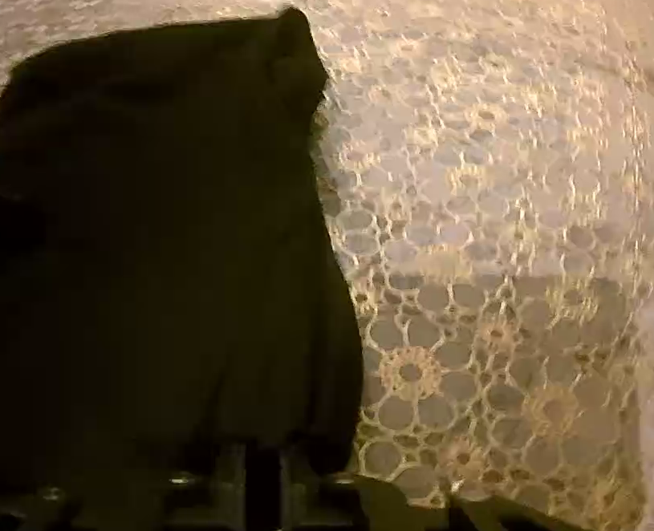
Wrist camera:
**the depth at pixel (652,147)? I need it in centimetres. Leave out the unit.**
24.2

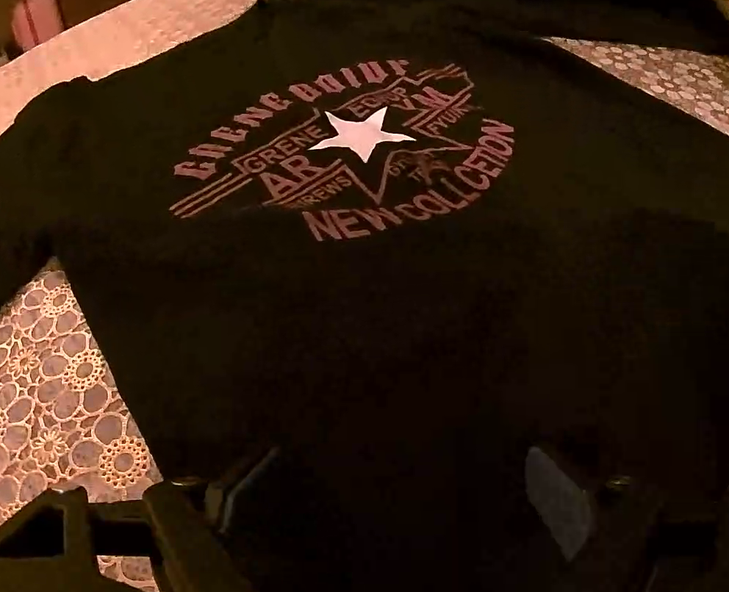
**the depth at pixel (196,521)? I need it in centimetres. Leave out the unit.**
8.1

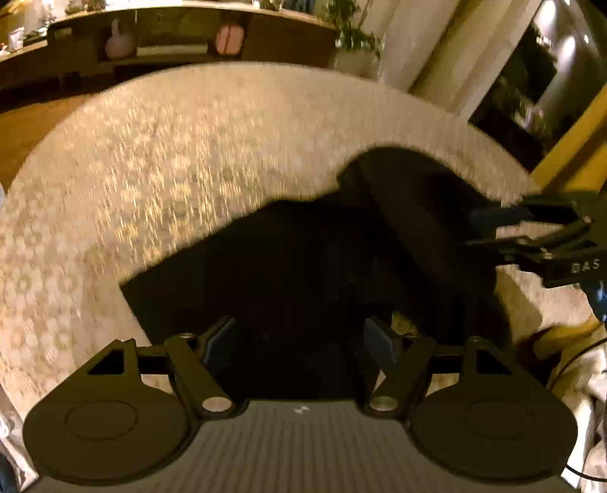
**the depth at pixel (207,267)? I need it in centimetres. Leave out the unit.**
21.1

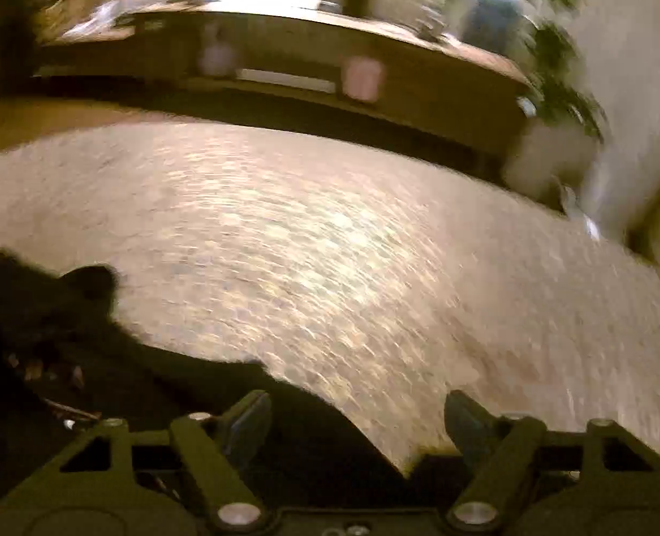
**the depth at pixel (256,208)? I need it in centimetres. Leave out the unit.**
39.0

